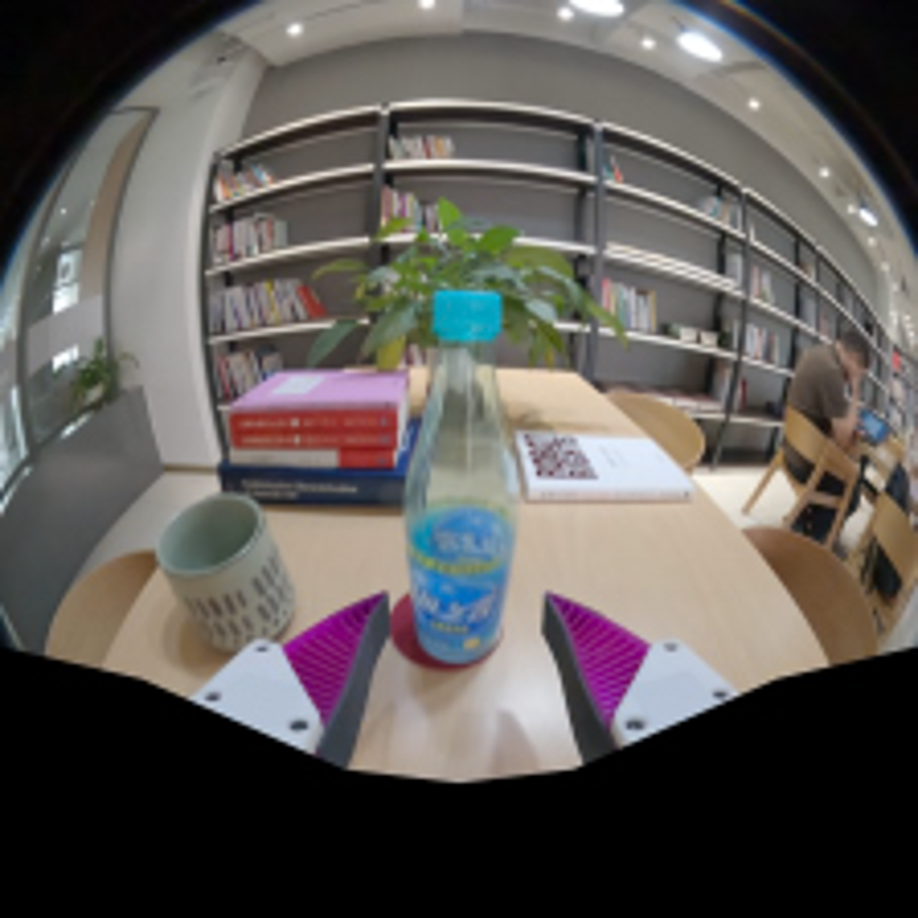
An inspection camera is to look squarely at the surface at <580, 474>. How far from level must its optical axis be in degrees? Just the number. 89
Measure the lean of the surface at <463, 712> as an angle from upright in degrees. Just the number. 90
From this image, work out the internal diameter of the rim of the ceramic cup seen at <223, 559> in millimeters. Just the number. 88
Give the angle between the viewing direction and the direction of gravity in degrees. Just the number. 62
